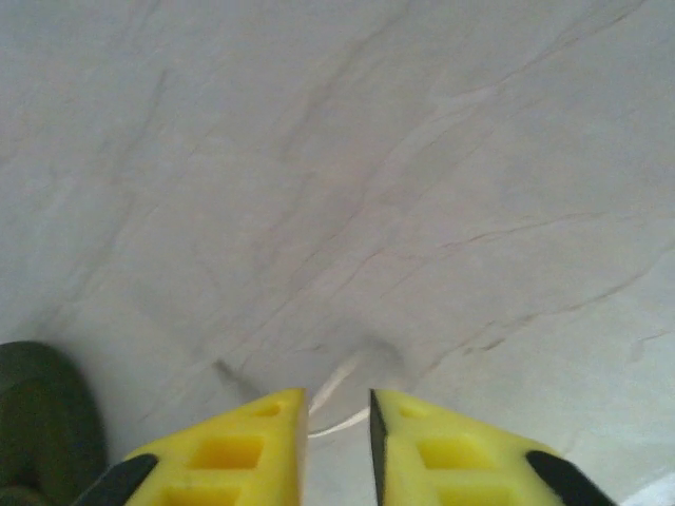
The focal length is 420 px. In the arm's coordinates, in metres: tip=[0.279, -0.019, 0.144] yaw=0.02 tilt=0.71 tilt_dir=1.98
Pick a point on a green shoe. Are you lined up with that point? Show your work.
Green shoe: pixel (53, 440)
Going straight down, the gripper lands at: (420, 366)
Gap right in the image: about -0.212 m
Gap up in the image: about -0.043 m
Image right, in the arm's axes = (cos(yaw), sin(yaw)) = (cos(0.02), sin(0.02)) = (1.000, 0.020)
Image up, in the arm's axes = (-sin(yaw), cos(yaw)) = (-0.020, 1.000)
Move = gap right * image right + gap up * image up = -0.212 * (1.000, 0.020) + (-0.043) * (-0.020, 1.000) = (-0.211, -0.047) m
New position = tip + move = (0.279, -0.019) + (-0.211, -0.047) = (0.068, -0.066) m
Distance to move = sqrt((-0.211)^2 + (-0.047)^2) = 0.216 m
Lined up (within 0.02 m)? 0.216 >= 0.02, so no
